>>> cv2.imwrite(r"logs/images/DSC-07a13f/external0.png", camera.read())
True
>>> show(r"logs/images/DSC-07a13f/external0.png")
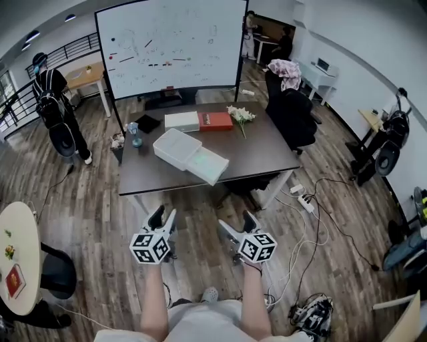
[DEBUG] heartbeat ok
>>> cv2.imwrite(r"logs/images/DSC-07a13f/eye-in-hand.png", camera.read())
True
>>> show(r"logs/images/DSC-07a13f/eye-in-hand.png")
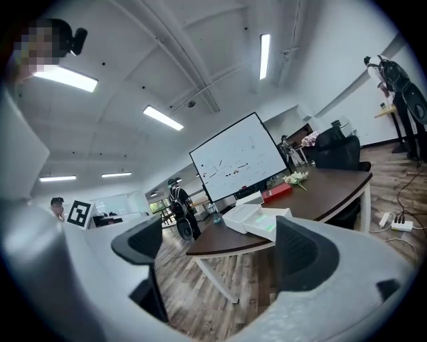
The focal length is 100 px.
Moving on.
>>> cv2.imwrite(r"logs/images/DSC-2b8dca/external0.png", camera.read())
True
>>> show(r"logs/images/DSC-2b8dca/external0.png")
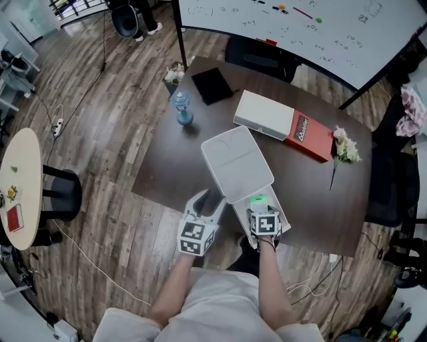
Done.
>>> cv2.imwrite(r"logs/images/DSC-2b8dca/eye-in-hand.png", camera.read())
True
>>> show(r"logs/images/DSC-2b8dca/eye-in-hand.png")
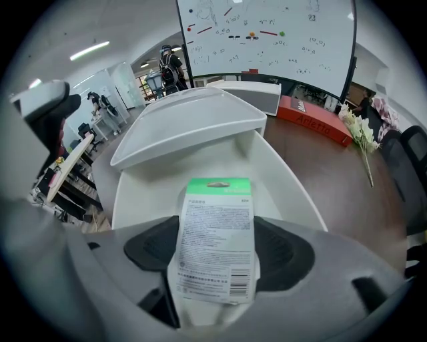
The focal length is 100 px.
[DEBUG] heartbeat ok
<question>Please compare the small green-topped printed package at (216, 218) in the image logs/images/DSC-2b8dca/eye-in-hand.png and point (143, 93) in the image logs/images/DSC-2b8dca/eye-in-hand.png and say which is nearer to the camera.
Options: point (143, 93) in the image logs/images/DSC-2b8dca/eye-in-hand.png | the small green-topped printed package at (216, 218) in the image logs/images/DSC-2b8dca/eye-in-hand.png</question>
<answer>the small green-topped printed package at (216, 218) in the image logs/images/DSC-2b8dca/eye-in-hand.png</answer>
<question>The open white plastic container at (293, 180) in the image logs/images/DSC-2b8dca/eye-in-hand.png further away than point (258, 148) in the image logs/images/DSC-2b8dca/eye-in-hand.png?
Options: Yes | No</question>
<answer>No</answer>
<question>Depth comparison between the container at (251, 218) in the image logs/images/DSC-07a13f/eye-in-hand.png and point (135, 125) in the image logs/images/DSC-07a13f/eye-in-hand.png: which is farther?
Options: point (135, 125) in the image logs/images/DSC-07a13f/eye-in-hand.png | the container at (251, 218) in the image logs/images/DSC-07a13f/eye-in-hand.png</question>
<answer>point (135, 125) in the image logs/images/DSC-07a13f/eye-in-hand.png</answer>
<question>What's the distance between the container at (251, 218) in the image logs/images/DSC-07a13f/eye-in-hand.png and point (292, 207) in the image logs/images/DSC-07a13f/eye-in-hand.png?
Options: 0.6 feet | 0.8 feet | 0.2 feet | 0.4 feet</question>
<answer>0.8 feet</answer>
